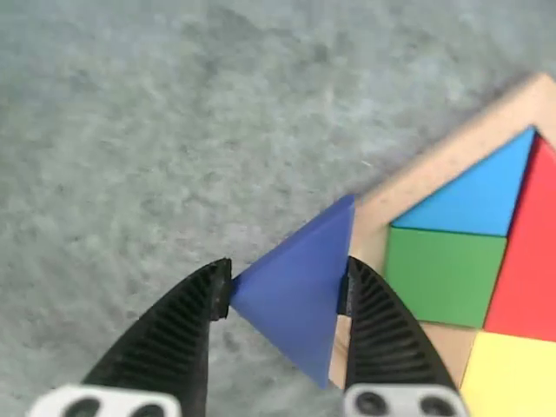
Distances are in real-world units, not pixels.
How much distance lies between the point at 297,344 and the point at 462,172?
75mm

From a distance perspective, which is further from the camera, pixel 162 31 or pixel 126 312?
pixel 126 312

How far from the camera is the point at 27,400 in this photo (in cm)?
23.8

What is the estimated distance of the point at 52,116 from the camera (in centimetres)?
15.3

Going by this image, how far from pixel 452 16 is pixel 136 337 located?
0.12m

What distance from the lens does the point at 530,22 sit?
116mm

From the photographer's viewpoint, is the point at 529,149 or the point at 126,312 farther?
the point at 126,312

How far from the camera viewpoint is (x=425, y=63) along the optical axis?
0.13 m

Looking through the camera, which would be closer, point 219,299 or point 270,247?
point 219,299

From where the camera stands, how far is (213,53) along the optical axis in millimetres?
134

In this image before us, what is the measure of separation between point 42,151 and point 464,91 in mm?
159

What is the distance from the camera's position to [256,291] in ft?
0.39

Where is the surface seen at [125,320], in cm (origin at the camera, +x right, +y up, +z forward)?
(-7.3, -5.7, 19.5)

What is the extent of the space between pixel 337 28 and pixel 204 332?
0.323 ft

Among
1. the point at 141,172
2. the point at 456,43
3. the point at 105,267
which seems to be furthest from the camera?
the point at 105,267

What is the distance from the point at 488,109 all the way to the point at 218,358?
161 mm

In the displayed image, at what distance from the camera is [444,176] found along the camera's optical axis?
0.405 feet

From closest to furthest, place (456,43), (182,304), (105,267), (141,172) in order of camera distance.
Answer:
(182,304)
(456,43)
(141,172)
(105,267)

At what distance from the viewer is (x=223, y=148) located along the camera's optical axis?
5.82 inches

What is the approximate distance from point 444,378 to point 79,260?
161 mm

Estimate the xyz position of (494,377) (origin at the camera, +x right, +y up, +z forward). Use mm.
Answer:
(87, -68, 155)

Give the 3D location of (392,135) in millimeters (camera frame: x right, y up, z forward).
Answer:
(41, 23, 137)

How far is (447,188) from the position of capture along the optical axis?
0.413 ft
